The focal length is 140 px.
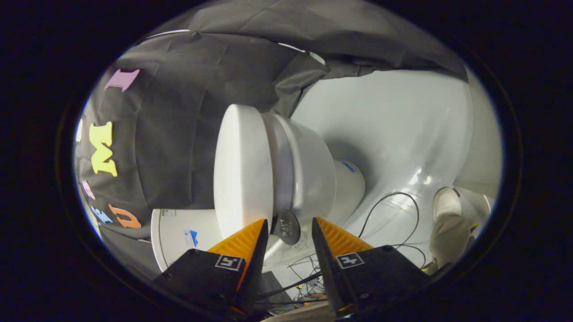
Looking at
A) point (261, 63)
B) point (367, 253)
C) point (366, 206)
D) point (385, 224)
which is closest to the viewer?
point (367, 253)

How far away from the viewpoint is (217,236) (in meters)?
0.410

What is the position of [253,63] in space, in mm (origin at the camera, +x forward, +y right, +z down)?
(602, -210, -649)

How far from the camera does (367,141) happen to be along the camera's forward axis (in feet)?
1.601

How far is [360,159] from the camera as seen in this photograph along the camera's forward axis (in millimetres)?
505

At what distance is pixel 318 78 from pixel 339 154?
543mm

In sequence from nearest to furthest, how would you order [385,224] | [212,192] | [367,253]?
1. [367,253]
2. [385,224]
3. [212,192]

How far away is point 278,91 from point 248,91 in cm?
19.4

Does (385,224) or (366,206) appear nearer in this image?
(385,224)

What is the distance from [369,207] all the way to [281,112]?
859mm

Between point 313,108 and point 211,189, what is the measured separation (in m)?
0.985

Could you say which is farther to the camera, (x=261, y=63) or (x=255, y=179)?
(x=261, y=63)

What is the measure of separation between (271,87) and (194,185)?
0.949 meters

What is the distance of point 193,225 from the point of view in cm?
40.1

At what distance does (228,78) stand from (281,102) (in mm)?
407

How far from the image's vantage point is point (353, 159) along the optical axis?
0.528 m

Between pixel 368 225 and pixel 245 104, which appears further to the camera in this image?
pixel 245 104

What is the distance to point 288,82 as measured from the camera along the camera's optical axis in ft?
2.500

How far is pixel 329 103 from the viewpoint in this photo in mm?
671

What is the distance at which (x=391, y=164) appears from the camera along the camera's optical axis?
0.402 metres

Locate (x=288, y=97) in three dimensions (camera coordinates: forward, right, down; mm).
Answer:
(850, -17, -492)

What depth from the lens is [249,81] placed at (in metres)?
0.713

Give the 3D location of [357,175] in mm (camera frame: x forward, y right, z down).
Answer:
(449, 224, 47)
